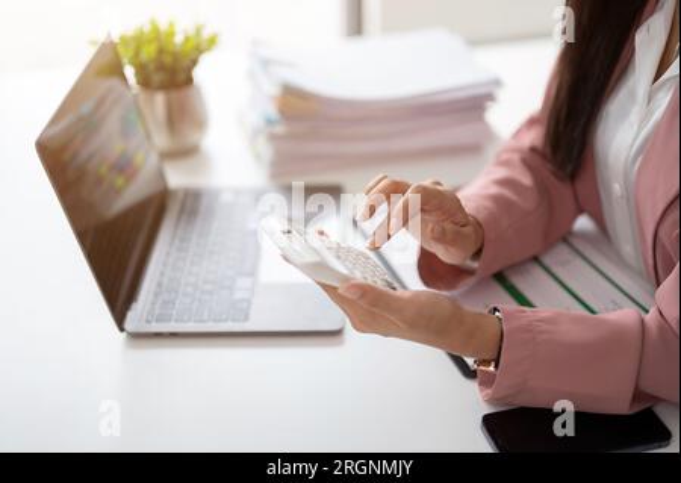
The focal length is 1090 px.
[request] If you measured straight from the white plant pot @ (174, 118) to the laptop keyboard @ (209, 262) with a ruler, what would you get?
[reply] 10.5 inches
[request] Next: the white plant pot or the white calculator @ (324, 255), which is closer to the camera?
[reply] the white calculator
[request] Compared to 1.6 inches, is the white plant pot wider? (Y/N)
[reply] Y
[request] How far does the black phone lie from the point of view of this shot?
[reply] 36.0 inches
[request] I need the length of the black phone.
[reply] 6.2 inches
